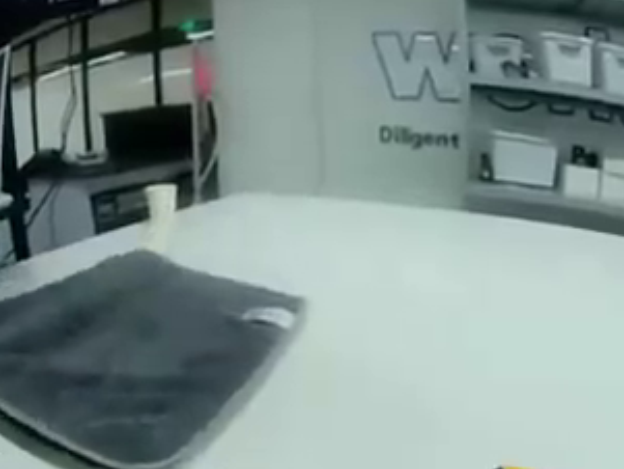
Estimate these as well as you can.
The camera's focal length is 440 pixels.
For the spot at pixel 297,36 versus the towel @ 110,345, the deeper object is the spot at pixel 297,36.
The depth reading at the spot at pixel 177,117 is 10.1ft.
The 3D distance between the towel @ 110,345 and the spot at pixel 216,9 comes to 9.9ft.
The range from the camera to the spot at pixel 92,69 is 12.7ft.
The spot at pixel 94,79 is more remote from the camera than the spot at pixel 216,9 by 3.5ft.
